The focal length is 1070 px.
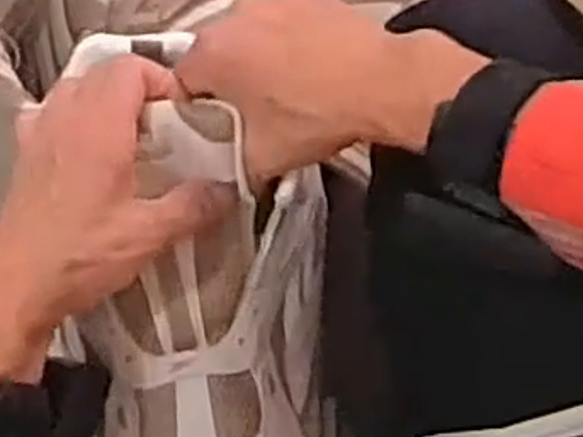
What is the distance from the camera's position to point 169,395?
48.1cm

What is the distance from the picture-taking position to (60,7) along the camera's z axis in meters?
0.64

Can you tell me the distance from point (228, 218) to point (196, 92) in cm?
5.7

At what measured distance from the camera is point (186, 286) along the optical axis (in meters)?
0.48

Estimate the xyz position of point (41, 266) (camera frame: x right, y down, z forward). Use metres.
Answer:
(-0.101, 0.020, 0.438)

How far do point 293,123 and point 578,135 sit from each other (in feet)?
0.40

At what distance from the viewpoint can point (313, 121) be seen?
44.3 centimetres

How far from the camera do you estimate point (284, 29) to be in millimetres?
450

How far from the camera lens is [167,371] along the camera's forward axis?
1.581 ft

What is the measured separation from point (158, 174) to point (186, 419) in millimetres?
108

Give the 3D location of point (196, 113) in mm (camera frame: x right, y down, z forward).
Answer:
(-41, -45, 473)

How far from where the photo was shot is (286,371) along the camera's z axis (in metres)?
0.52

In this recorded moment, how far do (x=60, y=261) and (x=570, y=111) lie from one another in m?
0.21

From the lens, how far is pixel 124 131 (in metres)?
0.47

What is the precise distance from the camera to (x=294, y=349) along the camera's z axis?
523mm

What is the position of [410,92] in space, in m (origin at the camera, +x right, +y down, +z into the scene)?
(0.047, -0.049, 0.426)

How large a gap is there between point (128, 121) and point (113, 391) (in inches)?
4.86
